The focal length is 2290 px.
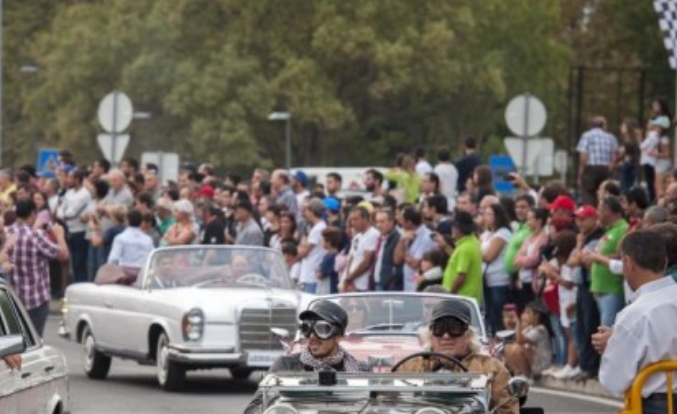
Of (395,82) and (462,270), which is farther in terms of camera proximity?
(395,82)

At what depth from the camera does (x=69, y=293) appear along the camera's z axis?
28.0 meters

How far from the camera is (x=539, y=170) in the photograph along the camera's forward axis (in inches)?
1559

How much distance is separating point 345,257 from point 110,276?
4639 mm

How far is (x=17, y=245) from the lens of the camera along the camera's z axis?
77.8 feet

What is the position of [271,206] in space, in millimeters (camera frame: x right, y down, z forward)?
(-963, -12, 33084)

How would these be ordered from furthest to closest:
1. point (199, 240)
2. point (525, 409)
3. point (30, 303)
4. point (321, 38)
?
point (321, 38), point (199, 240), point (30, 303), point (525, 409)

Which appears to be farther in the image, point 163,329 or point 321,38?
point 321,38

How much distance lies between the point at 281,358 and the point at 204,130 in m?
65.9

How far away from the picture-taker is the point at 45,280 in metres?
24.2

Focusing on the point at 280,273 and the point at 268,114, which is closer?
the point at 280,273

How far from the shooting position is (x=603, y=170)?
2676cm

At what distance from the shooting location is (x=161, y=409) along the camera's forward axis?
75.5 ft

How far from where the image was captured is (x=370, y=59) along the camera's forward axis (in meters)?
79.7

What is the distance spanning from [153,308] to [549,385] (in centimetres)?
465

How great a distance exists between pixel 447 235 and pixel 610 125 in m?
52.1

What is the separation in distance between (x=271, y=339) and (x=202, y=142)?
54.2 meters

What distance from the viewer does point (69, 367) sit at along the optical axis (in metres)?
29.0

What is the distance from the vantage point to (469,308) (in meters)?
17.9

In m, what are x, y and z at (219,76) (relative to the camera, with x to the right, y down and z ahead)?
(-4.08, -4.47, 78.31)

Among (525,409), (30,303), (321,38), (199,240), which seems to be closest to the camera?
(525,409)

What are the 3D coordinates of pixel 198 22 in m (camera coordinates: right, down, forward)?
(-4.90, -6.45, 79.76)

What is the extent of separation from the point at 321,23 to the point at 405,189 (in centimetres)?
4311
